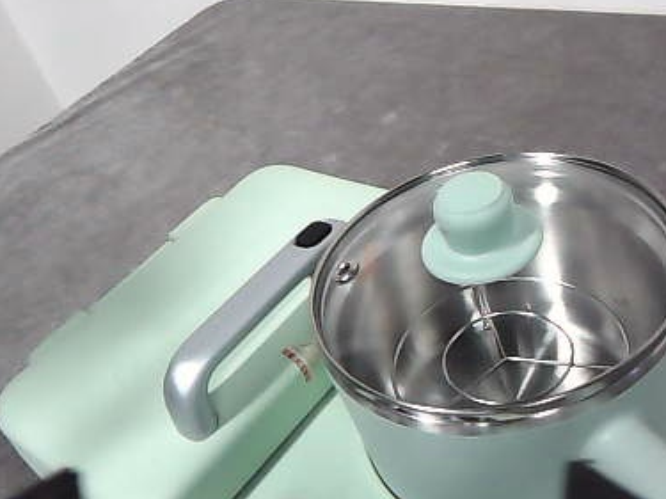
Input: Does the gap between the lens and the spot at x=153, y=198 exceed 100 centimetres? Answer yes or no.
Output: no
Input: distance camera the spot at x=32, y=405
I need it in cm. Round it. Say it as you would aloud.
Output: forty-four centimetres
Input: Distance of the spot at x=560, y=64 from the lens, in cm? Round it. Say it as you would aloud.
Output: seventy-two centimetres
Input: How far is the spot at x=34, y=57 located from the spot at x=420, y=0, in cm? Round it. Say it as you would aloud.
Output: ninety-seven centimetres
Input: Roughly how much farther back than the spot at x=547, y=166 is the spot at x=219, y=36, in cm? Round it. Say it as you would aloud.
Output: sixty-three centimetres
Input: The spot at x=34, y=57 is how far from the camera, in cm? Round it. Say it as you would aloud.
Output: one hundred fifty-nine centimetres
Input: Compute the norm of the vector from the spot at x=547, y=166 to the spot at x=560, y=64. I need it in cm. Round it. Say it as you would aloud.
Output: thirty-nine centimetres
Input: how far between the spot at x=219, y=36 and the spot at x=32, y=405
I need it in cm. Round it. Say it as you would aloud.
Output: sixty-six centimetres
